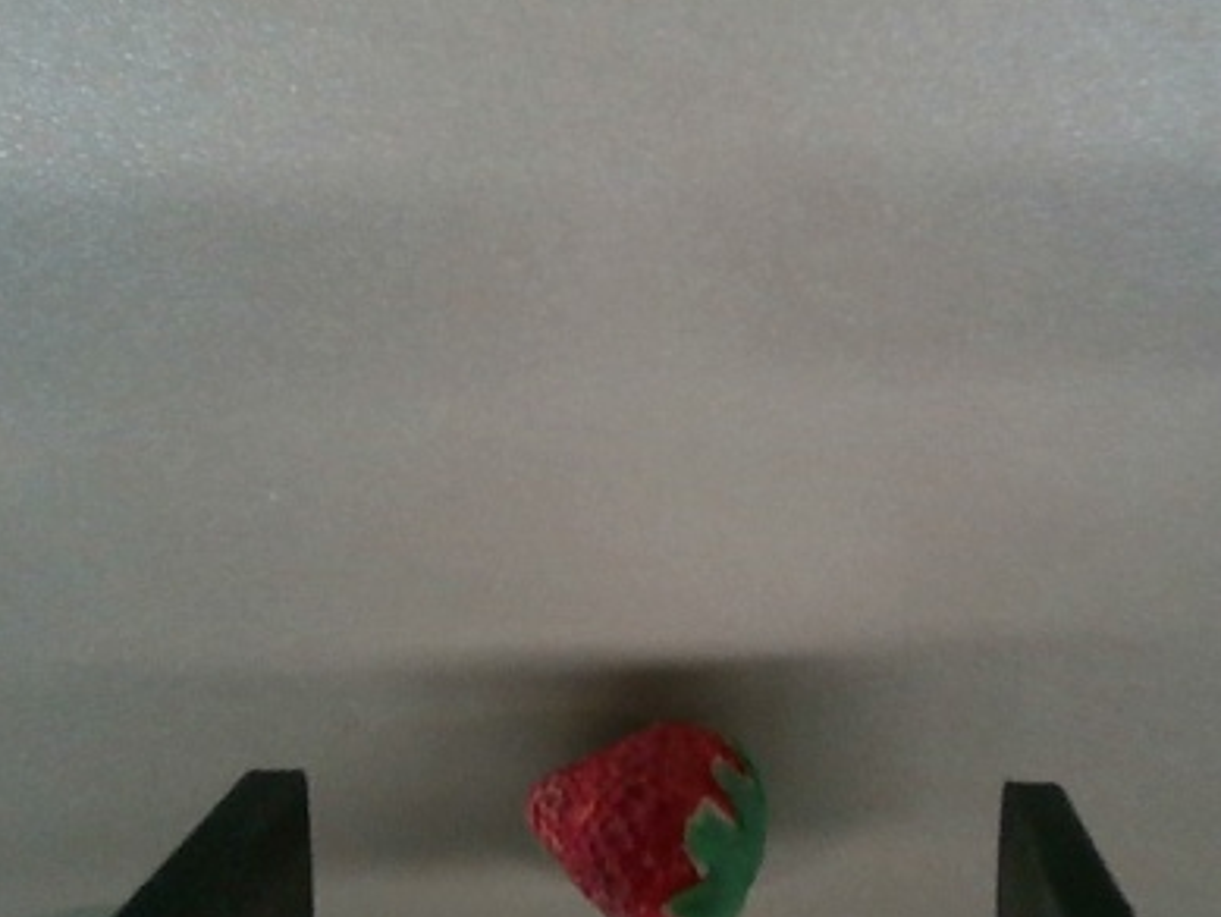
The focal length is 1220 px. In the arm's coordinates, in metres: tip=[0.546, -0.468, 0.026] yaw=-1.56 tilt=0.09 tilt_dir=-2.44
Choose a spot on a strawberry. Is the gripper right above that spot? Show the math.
Strawberry: pixel (648, 821)
Where the gripper would land: (655, 825)
Offset right in the image ≈ -0.001 m
Offset up in the image ≈ 0.001 m
Image right, in the arm's axes = (cos(yaw), sin(yaw)) = (cos(-1.56), sin(-1.56)) = (0.011, -1.000)
Image up, in the arm's axes = (-sin(yaw), cos(yaw)) = (1.000, 0.011)
Move = offset right × image right + offset up × image up = -0.001 × (0.011, -1.000) + 0.001 × (1.000, 0.011) = (0.001, 0.001) m
Target = tip + move = (0.546, -0.468) + (0.001, 0.001) = (0.547, -0.467) m
Length of the move = √(0.001² + 0.001²) = 0.001 m
Lined up (within 0.02 m)? 0.001 < 0.02, so yes
